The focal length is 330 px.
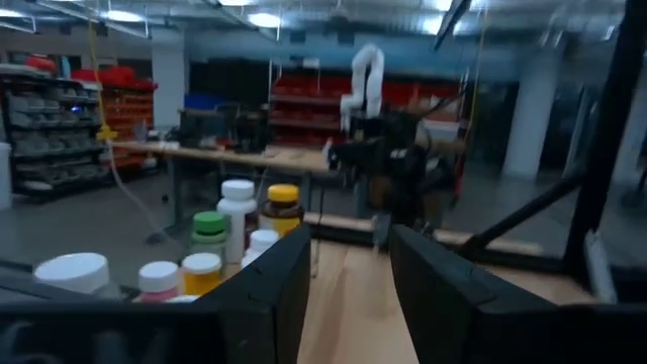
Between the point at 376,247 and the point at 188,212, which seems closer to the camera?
the point at 376,247

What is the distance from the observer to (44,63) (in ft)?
11.447

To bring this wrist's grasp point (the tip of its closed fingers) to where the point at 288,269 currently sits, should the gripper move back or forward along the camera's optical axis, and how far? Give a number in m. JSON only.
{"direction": "back", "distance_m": 0.037}

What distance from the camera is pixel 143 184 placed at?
13.122ft

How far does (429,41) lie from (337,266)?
425.6 cm

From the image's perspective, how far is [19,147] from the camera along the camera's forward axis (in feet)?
10.662

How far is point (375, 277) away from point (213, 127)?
311.0 cm

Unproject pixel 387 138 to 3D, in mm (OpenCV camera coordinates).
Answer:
(115, -88, 609)

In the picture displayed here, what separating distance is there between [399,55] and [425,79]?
613 millimetres

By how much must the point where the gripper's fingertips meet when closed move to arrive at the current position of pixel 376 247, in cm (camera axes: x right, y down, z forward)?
(10.8, 12.5, 65.2)

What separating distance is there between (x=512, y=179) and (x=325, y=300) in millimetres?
4874

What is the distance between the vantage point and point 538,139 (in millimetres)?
4280

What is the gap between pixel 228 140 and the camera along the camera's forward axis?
3.107 m

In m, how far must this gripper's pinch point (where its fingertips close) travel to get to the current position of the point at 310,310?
0.438

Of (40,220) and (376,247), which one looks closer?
(376,247)

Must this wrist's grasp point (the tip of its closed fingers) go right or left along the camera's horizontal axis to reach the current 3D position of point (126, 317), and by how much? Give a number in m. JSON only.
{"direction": "left", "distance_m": 0.031}

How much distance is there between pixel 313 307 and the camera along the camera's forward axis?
518mm

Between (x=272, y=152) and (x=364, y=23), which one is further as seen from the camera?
(x=364, y=23)

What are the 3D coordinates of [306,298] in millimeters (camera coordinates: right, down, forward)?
(-6, 33, 95)

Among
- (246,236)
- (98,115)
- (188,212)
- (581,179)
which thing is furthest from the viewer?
(98,115)

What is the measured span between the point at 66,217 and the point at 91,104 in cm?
169.2

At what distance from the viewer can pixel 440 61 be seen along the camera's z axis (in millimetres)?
4206

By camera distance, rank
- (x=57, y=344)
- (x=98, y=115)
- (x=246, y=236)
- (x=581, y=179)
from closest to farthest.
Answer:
(x=57, y=344)
(x=246, y=236)
(x=581, y=179)
(x=98, y=115)

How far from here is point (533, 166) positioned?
170.86 inches

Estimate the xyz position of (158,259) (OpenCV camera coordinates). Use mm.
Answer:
(-1187, 526, 2306)

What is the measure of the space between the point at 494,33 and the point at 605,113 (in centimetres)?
428.1

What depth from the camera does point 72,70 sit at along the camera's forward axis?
148.46 inches
